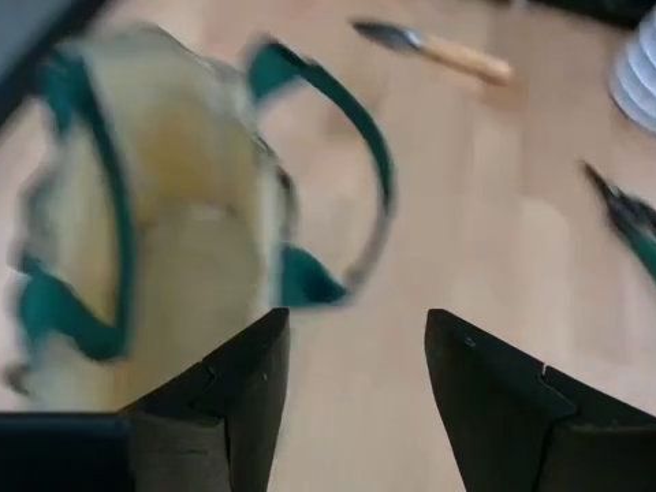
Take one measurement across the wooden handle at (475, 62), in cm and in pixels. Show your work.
Real span ≈ 10.2 cm
Edge pixels: (421, 42), (513, 77)
Apparent span = √((513 − 421)² + (77 − 42)²) = 98 px
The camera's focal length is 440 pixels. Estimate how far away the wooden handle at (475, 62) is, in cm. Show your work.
Distance from the camera = focal length × real span ÷ apparent span = 440 × 10.2 ÷ 98 = 45.8 cm
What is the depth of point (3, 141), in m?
0.347
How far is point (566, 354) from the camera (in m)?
0.325
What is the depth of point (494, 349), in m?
0.082
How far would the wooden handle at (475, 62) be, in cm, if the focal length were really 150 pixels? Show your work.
Distance from the camera = focal length × real span ÷ apparent span = 150 × 10.2 ÷ 98 = 15.6 cm
